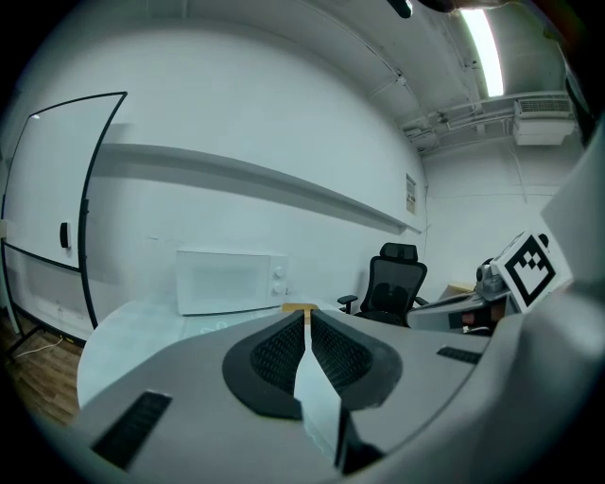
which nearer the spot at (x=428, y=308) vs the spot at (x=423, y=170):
the spot at (x=428, y=308)
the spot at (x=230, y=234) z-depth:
33.0 in
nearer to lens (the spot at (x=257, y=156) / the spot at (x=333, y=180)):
the spot at (x=257, y=156)
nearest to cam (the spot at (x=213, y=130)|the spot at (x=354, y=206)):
the spot at (x=213, y=130)
